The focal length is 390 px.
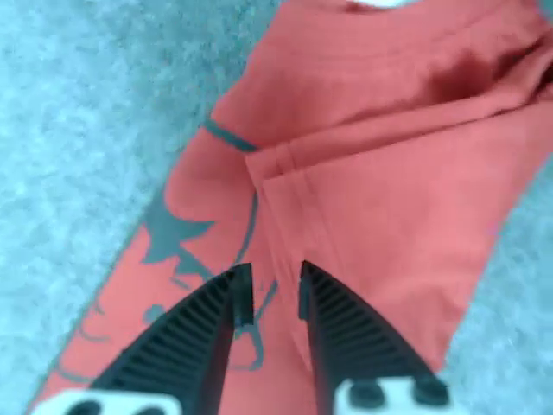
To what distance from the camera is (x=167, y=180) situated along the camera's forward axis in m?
0.17

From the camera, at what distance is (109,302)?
0.19 metres

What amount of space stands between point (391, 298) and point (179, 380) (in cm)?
11.2

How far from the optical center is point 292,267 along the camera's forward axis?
0.17 meters

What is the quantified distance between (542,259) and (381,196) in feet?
0.24

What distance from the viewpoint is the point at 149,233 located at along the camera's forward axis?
180 mm

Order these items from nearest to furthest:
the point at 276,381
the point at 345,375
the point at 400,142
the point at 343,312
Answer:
the point at 345,375, the point at 343,312, the point at 400,142, the point at 276,381

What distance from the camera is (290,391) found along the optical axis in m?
0.19

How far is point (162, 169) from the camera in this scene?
173 mm

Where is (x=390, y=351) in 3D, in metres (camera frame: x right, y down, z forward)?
(0.026, 0.032, 0.089)

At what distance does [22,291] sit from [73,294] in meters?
0.03

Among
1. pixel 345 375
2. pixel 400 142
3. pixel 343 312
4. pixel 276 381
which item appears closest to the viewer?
pixel 345 375

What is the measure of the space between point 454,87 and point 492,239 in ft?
0.21

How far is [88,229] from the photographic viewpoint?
18.3 cm

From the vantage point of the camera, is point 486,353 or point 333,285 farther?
point 486,353

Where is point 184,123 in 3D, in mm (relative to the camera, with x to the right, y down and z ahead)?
(-38, -37, 167)

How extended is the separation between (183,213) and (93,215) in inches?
1.67

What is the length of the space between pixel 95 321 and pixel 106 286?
0.78 inches

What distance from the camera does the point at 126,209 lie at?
179mm

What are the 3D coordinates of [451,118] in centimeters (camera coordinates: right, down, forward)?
(7.1, -3.6, 15.7)

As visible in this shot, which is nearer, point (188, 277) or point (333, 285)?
point (333, 285)

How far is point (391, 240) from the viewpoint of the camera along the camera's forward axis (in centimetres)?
16.7

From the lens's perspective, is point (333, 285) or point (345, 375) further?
point (333, 285)
